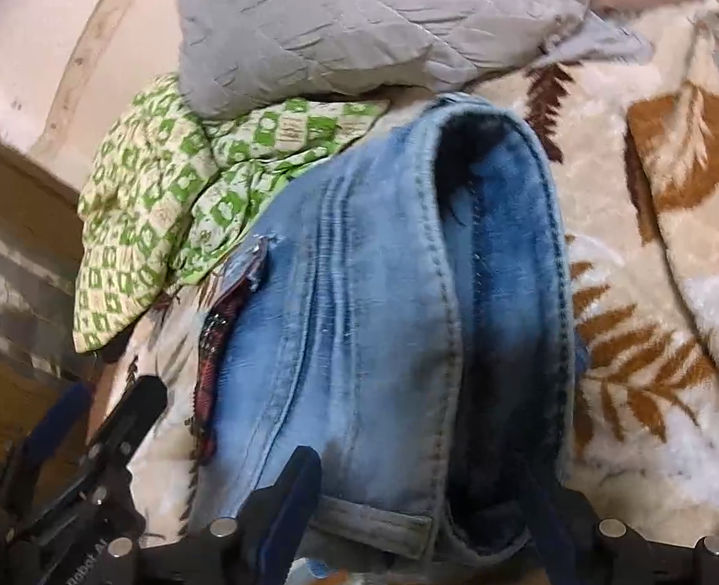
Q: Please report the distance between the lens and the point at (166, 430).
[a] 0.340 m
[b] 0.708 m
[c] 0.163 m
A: a
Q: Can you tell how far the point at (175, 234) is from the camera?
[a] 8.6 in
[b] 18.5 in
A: b
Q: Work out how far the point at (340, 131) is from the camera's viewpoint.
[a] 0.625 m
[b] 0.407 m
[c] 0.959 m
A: b
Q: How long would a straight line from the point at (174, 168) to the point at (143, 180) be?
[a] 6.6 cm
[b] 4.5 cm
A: a
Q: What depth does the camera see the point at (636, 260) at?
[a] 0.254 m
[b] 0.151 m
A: b
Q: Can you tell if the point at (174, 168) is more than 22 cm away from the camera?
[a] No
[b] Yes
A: b
